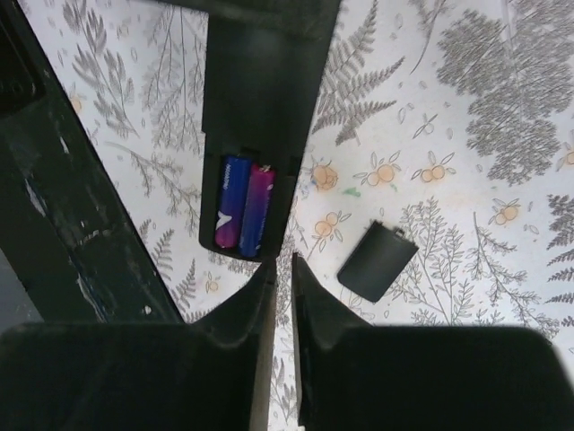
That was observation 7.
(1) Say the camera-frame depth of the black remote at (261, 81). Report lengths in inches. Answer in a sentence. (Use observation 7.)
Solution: In camera coordinates, the black remote at (261, 81) has a depth of 4.3 in.
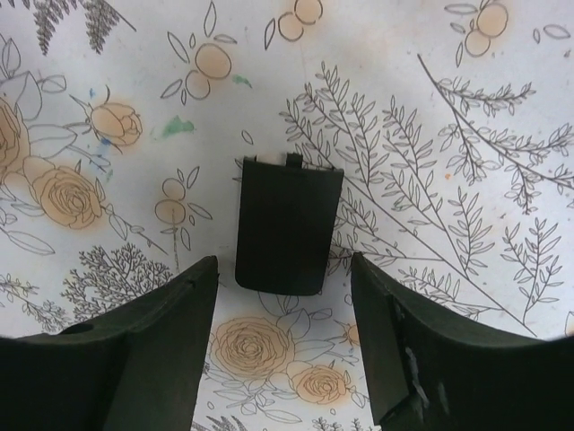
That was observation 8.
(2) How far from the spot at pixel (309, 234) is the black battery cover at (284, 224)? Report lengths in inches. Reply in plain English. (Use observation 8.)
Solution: Straight-line distance, the black battery cover at (284, 224) to the spot at pixel (309, 234): 0.4 in.
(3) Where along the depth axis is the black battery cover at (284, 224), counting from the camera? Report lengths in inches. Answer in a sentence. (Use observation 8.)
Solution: The camera is separated from the black battery cover at (284, 224) by 5.5 in.
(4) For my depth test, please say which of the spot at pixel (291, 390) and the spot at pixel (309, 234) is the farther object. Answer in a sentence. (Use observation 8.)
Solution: Of the spot at pixel (291, 390) and the spot at pixel (309, 234), the one farther from the camera is the spot at pixel (291, 390).
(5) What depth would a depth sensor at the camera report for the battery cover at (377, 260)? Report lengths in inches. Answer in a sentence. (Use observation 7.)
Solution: Measured from the camera, the battery cover at (377, 260) is 10.5 in away.
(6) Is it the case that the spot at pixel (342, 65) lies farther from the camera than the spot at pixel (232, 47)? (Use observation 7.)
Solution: Yes.
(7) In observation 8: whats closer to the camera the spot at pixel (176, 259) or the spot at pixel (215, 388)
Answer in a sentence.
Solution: Of the spot at pixel (176, 259) and the spot at pixel (215, 388), nearest the camera position is the spot at pixel (176, 259).
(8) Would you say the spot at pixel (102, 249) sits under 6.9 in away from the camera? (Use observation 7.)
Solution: No.
